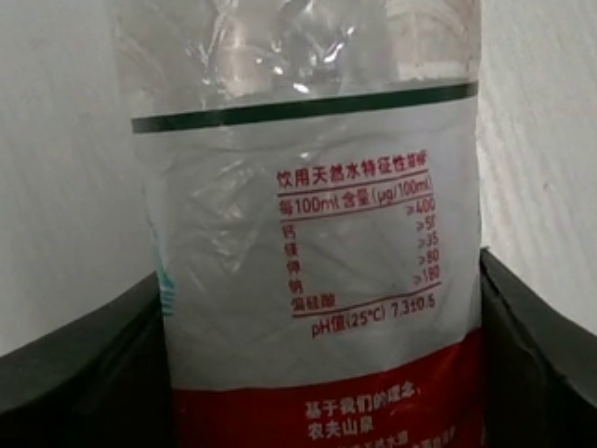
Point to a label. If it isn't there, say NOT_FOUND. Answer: (317, 341)
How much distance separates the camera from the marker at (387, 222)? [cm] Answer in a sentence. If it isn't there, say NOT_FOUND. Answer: NOT_FOUND
